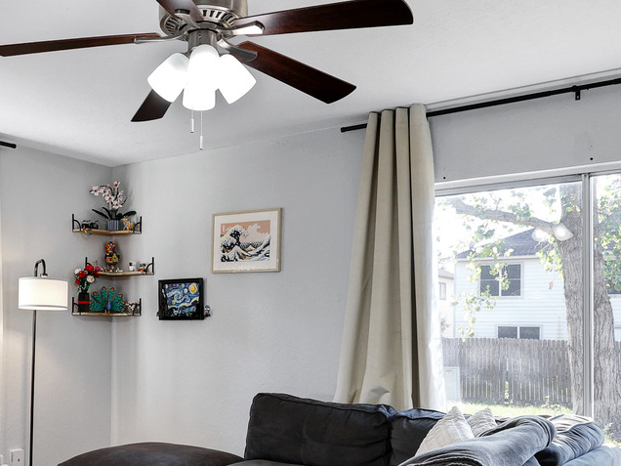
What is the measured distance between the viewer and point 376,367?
4362 millimetres

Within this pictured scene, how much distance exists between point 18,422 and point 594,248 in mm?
3483

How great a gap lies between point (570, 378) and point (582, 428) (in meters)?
0.93

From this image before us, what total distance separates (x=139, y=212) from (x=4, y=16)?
8.89 feet

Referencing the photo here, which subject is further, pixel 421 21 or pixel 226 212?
pixel 226 212

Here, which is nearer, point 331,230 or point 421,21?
point 421,21

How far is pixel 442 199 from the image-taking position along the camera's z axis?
458 centimetres

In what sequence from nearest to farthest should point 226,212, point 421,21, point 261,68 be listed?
point 261,68, point 421,21, point 226,212

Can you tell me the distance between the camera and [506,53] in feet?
12.2

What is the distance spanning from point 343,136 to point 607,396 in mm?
2004

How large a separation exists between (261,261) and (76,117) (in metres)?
1.48

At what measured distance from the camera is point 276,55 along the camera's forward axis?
2612 millimetres

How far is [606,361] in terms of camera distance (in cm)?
405

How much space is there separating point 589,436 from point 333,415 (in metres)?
1.31

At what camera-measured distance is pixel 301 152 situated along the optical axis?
4.93 meters

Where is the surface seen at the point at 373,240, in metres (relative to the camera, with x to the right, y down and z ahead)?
(0.32, 0.06, 4.52)

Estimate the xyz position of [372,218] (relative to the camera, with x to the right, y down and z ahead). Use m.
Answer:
(0.32, -0.07, 4.53)

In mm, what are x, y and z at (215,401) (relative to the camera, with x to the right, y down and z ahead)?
(-641, 1124, 4990)

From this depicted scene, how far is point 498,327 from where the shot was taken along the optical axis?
171 inches

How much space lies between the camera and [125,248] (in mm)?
5556

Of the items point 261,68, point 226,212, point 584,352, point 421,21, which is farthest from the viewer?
point 226,212

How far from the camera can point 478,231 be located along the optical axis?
4.46 m
